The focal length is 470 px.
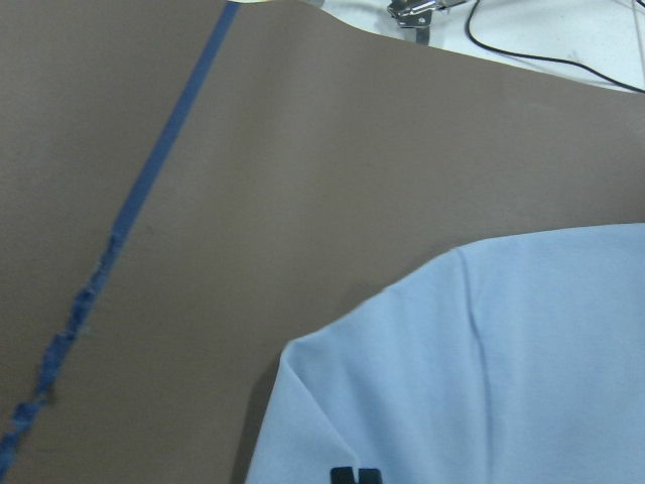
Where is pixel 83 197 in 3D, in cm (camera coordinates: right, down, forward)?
(-13.1, -2.6, 25.7)

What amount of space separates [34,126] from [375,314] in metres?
0.225

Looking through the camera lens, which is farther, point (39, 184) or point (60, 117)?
point (60, 117)

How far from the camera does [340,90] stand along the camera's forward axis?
0.312 metres

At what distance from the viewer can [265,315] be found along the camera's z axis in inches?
9.35

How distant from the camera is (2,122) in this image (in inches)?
10.76

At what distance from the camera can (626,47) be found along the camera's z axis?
0.533 meters

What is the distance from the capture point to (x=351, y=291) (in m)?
0.248

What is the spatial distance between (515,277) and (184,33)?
26.6 centimetres

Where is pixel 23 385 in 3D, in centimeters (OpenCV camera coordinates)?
(-13.5, 6.4, 21.0)

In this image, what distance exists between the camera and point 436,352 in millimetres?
235

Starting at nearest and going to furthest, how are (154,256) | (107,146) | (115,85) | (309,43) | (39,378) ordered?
(39,378), (154,256), (107,146), (115,85), (309,43)

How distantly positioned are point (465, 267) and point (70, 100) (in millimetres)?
254

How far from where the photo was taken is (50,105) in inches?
11.10

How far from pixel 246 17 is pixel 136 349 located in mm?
241

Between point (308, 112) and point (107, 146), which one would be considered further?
point (308, 112)

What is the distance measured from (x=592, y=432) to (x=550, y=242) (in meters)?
0.103

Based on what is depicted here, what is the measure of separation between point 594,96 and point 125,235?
0.328 m

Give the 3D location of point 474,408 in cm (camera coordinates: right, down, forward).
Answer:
(7.2, 7.9, 22.5)

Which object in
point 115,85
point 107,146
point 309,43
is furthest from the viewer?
point 309,43

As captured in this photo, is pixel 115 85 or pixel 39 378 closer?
pixel 39 378

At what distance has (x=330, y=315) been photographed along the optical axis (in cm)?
24.1

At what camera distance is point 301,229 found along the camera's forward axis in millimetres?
262
